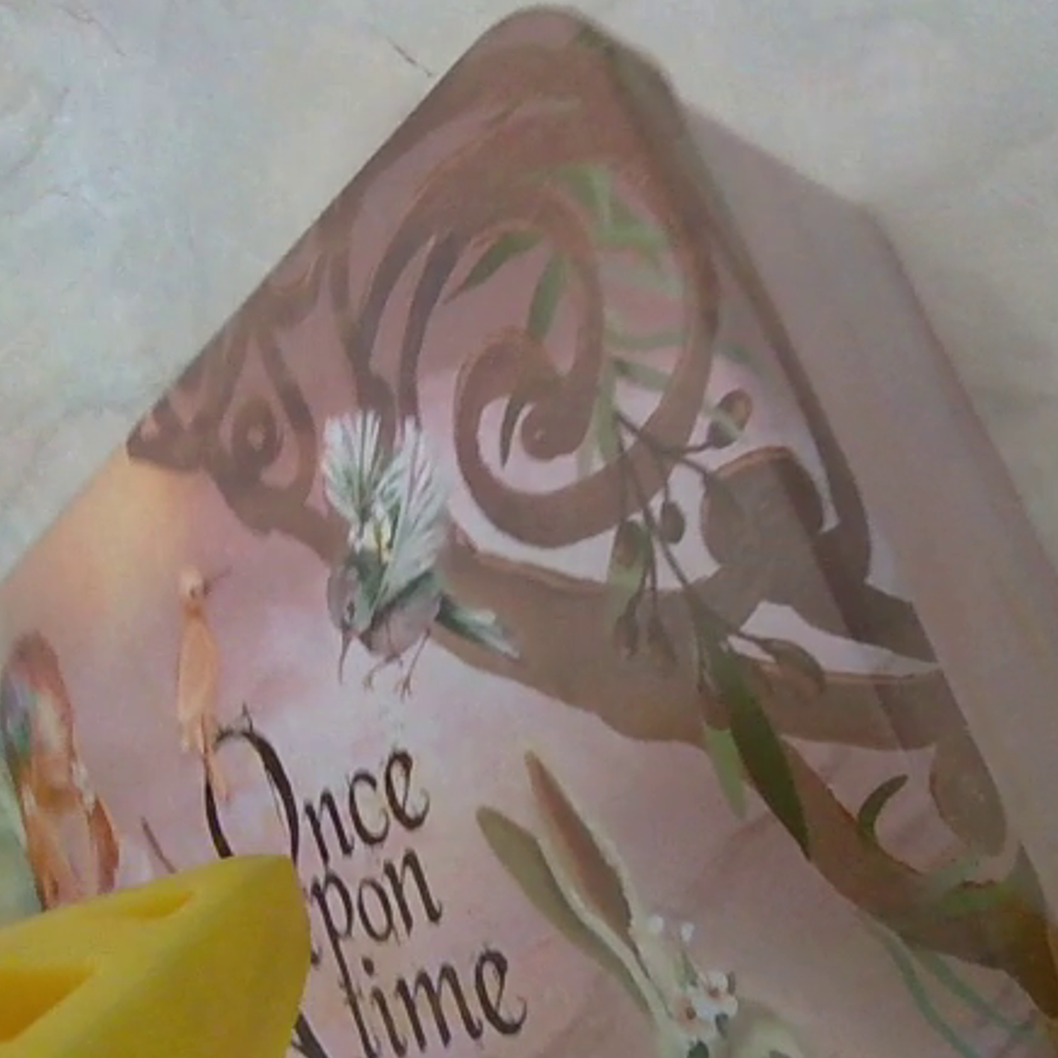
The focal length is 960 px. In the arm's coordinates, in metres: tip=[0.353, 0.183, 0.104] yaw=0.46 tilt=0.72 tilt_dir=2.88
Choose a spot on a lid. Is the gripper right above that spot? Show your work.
Lid: pixel (607, 685)
Where the gripper would land: (714, 883)
Offset right in the image ≈ -0.014 m
Offset up in the image ≈ 0.019 m
Image right, in the arm's axes = (cos(yaw), sin(yaw)) = (cos(0.46), sin(0.46)) = (0.896, 0.444)
Image up, in the arm's axes = (-sin(yaw), cos(yaw)) = (-0.444, 0.896)
Move = offset right · image right + offset up · image up = -0.014 · (0.896, 0.444) + 0.019 · (-0.444, 0.896) = (-0.021, 0.011) m
Goal = tip + move = (0.353, 0.183) + (-0.021, 0.011) = (0.332, 0.194) m
Distance to move = √((-0.021)² + 0.011²) = 0.024 m
Lined up (within 0.02 m)? 0.024 ≥ 0.02, so no
